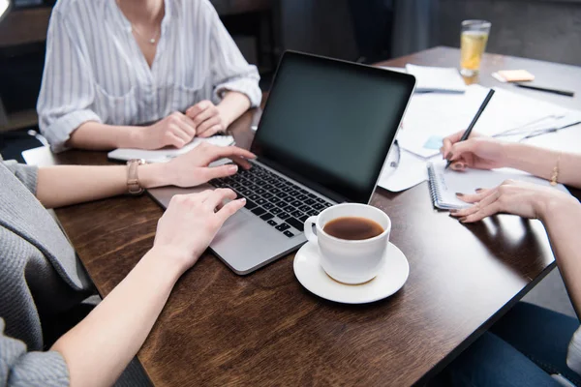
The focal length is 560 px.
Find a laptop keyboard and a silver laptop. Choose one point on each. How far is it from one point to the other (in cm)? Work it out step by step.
Laptop keyboard: pixel (274, 198), depth ≈ 84.0 cm
Silver laptop: pixel (308, 154), depth ≈ 87.4 cm
Offset across the image ≈ 8.6 cm
Depth offset = 87.4 − 84.0 = 3.4 cm
Straight-line distance = √(offset across the image² + depth offset²) = √(8.6² + 3.4²) = 9.2 cm
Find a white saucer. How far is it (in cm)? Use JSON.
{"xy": [351, 291], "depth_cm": 66.2}
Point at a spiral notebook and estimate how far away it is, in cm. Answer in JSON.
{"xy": [471, 183], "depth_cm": 87.7}
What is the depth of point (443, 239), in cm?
75.5
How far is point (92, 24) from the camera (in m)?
1.192
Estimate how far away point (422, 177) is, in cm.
90.7
